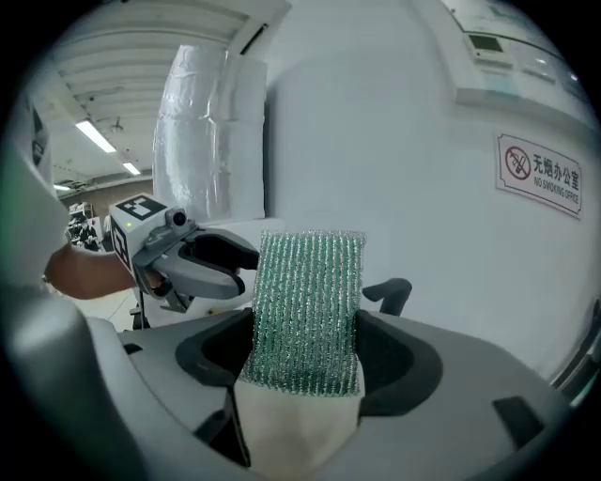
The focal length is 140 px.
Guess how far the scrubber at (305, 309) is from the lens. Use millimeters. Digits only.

82

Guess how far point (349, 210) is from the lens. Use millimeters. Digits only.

362

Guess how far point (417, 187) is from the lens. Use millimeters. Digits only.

239

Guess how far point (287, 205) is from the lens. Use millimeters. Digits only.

505

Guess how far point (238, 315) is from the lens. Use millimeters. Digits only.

72

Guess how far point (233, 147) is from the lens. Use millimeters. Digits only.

397

